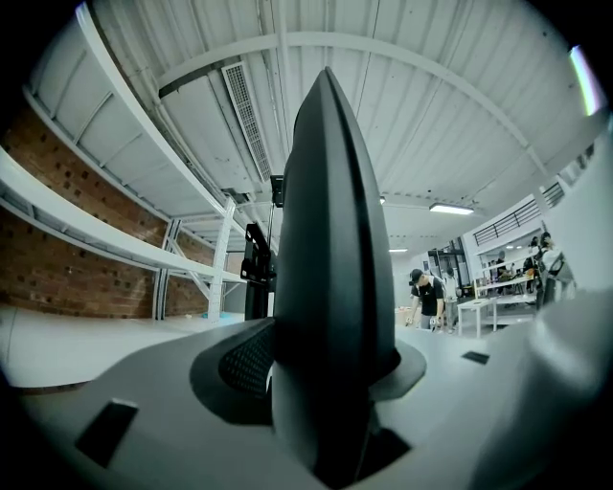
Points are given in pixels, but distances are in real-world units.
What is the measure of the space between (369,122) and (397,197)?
147.7 cm

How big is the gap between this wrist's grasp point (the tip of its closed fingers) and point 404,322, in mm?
3686

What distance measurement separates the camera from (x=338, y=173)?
0.327 feet

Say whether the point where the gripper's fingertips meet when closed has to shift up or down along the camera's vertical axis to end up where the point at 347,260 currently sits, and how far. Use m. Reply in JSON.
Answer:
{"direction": "up", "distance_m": 0.044}

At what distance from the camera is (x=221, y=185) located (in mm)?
1581

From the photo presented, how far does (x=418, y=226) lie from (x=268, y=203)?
3.854m

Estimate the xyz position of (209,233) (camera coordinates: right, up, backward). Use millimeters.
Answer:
(-990, 133, -1294)

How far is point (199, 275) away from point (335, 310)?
3.884 feet

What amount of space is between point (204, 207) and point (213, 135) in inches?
29.10

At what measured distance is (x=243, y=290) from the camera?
5.937ft

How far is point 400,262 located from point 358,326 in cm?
668.9

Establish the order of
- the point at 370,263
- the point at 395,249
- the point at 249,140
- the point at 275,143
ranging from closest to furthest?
the point at 370,263, the point at 249,140, the point at 275,143, the point at 395,249

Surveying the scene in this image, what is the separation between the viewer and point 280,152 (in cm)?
157.8

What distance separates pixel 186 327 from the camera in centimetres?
76.1

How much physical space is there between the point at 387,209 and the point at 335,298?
3.211 metres

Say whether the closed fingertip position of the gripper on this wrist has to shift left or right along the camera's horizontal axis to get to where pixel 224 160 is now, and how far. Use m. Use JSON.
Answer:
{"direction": "left", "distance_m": 0.862}

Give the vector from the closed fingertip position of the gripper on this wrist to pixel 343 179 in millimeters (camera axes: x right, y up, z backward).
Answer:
(18, 102, 11)

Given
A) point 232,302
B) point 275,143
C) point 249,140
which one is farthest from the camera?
point 232,302

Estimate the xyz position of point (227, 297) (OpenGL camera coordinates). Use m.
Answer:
(-1.098, -0.705, -1.780)

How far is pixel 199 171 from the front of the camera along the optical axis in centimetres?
125.5

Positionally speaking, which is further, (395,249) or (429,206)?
(395,249)

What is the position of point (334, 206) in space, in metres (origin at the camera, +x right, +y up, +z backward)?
(0.019, 0.027, -0.095)

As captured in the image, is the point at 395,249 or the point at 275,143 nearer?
the point at 275,143

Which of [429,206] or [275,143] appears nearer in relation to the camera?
[275,143]

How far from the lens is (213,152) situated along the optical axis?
1136 millimetres

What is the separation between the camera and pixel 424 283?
1769 millimetres

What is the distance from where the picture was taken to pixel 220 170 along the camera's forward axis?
136.7cm
